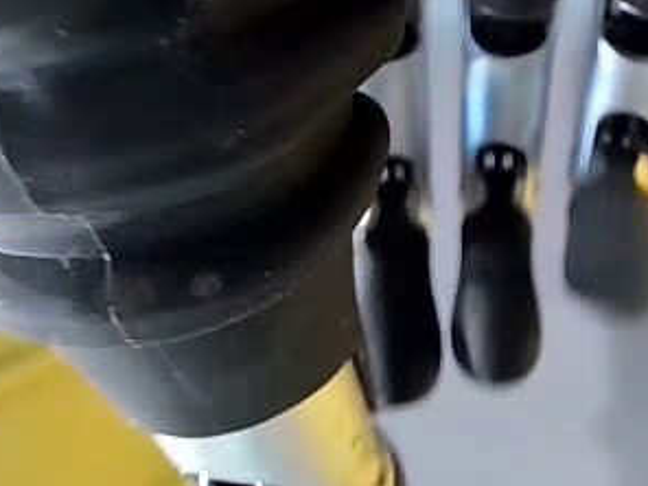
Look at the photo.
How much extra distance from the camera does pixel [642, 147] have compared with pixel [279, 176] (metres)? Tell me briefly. Approximately 0.055 m.
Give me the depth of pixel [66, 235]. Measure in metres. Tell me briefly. I'd estimate 0.064 m.
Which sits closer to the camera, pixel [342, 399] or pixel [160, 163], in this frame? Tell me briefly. The nearer one is pixel [160, 163].
